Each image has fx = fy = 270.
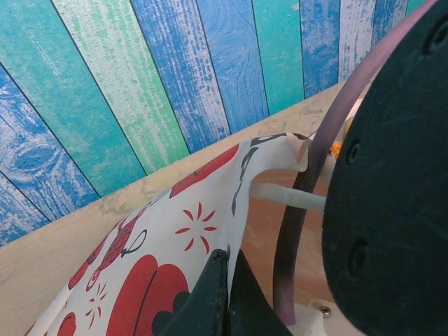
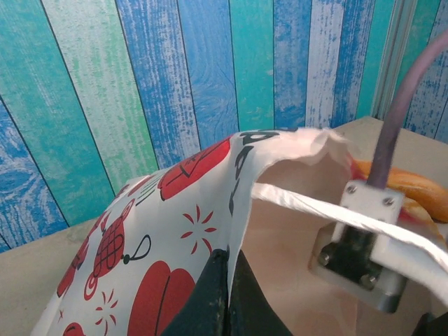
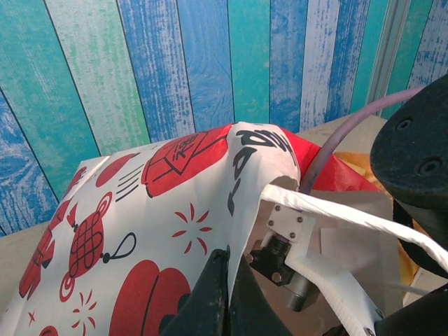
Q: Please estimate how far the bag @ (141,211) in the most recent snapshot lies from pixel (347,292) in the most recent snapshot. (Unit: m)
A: 0.11 meters
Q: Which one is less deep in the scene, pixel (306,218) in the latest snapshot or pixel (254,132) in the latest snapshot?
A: pixel (254,132) in the latest snapshot
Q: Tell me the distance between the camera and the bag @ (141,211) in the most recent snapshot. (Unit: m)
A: 0.14 meters
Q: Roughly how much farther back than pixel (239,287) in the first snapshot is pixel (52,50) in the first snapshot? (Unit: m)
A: 0.31 meters
